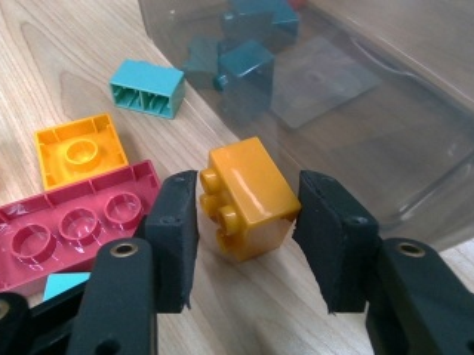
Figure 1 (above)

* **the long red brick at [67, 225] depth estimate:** 11.3 cm.
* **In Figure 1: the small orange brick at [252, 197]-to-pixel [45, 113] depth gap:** 6.7 cm.
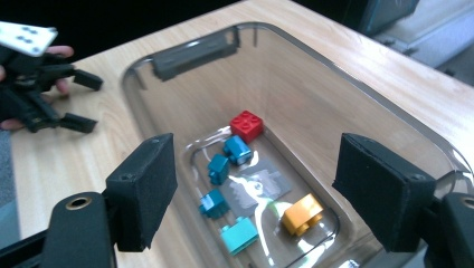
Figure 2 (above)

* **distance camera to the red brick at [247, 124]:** 30.5 cm.
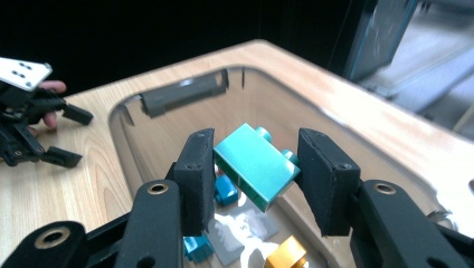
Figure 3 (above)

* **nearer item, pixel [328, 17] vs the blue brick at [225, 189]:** The blue brick at [225, 189].
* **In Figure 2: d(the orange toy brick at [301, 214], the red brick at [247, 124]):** 12.8 cm.
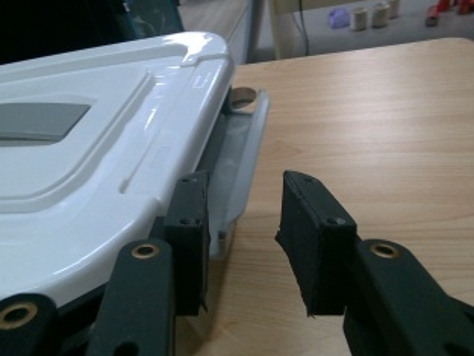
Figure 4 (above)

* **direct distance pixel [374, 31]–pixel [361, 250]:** 211.6 cm.
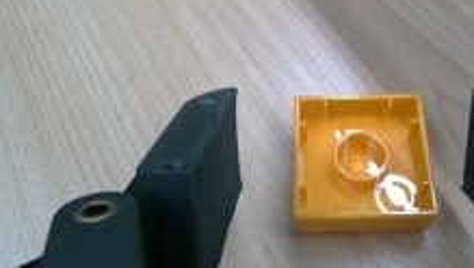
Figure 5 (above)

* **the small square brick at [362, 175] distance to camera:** 11.0 cm.
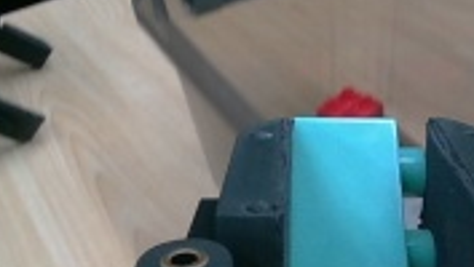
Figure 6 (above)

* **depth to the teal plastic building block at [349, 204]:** 10.1 cm.
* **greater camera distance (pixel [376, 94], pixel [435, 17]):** Pixel [376, 94].
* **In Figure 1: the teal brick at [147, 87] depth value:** 14.8 cm.
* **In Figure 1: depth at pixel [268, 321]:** 11.1 cm.
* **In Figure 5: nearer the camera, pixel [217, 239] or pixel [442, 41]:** Pixel [217, 239].
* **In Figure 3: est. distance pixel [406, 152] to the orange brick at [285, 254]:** 25.9 cm.
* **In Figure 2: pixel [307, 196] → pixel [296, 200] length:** 3.7 cm.
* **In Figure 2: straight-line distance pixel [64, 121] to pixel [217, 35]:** 22.8 cm.
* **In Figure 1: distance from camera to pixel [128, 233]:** 11.6 cm.
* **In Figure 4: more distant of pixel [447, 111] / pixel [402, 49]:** Pixel [402, 49].
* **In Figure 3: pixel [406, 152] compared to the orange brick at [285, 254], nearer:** The orange brick at [285, 254].
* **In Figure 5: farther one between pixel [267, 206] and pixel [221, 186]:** Pixel [267, 206].
